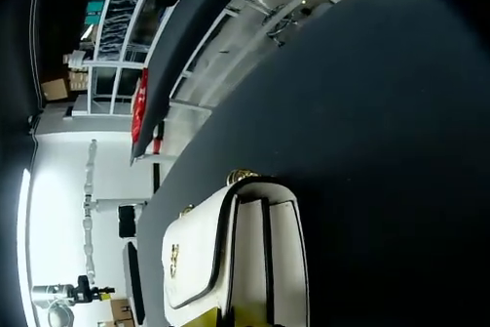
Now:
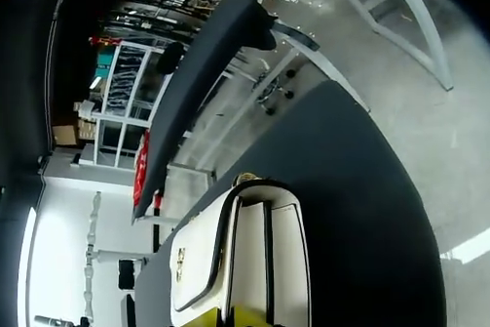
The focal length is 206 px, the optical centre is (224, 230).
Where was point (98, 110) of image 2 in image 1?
[90, 58]
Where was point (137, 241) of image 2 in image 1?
[137, 184]
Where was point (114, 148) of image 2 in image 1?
[108, 96]
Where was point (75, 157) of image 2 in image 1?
[67, 110]
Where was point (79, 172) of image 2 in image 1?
[72, 124]
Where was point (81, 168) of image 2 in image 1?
[74, 120]
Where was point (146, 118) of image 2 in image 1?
[142, 61]
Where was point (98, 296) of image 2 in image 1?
[99, 248]
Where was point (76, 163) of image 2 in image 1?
[69, 116]
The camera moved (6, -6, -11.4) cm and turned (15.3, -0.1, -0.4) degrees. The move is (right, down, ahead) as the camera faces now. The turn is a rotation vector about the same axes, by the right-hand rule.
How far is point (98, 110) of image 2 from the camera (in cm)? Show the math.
Same point in image 1: (90, 58)
Lens distortion: too large to triangulate
Depth by eye ≈ 221.3 cm
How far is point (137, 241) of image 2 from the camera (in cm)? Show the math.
Same point in image 1: (137, 184)
Lens distortion: too large to triangulate
Depth by eye ≈ 348.5 cm
